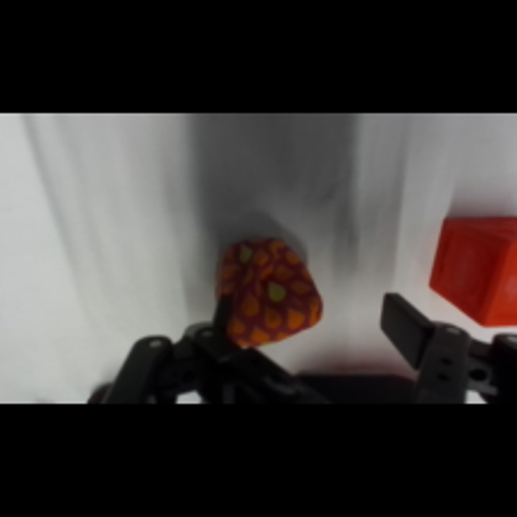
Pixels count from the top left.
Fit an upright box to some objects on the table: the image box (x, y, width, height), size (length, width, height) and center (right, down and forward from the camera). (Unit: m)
- orange patterned bean bag: [217, 240, 106, 106]; [0.055, 0.052, 0.058]; [0.003, 0.014, 0.177] m

